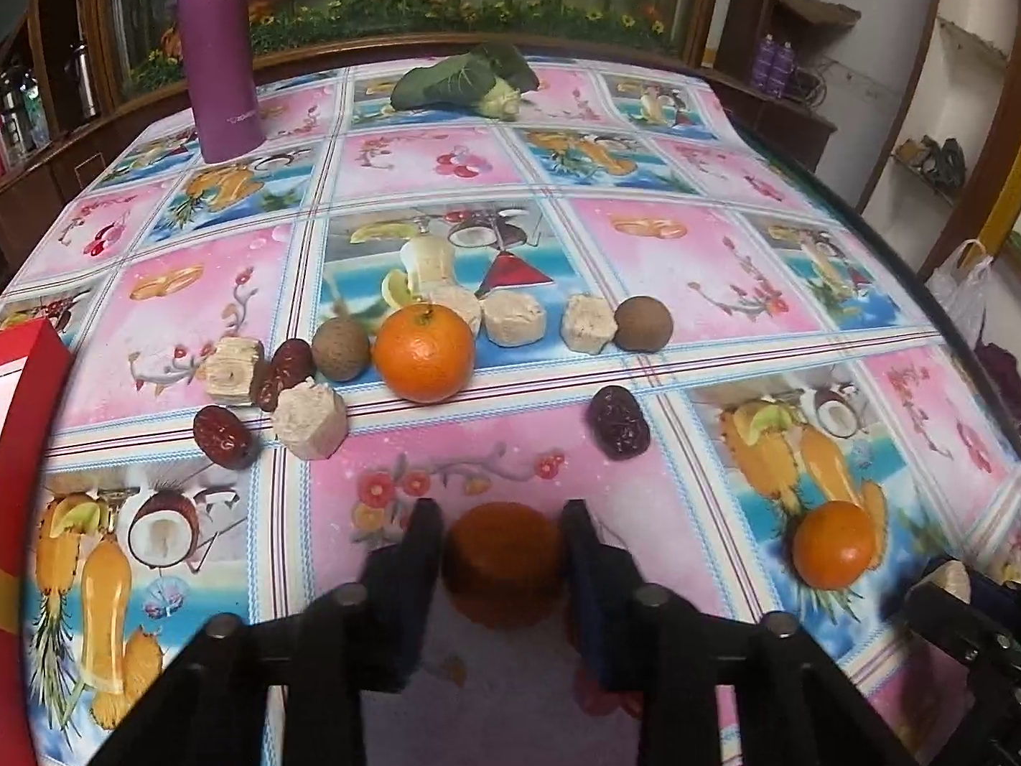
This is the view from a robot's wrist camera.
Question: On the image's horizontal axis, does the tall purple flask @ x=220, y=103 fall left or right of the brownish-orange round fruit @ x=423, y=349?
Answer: Left

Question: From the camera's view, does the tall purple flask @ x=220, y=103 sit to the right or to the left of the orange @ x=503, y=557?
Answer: Left

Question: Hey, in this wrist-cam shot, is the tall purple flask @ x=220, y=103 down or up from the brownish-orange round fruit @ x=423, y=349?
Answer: Up

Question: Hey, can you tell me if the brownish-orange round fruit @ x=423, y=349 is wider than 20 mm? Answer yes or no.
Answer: Yes

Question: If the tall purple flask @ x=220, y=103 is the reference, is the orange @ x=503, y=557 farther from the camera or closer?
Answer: Closer

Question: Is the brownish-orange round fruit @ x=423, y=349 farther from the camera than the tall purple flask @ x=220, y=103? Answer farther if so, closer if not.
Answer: Closer

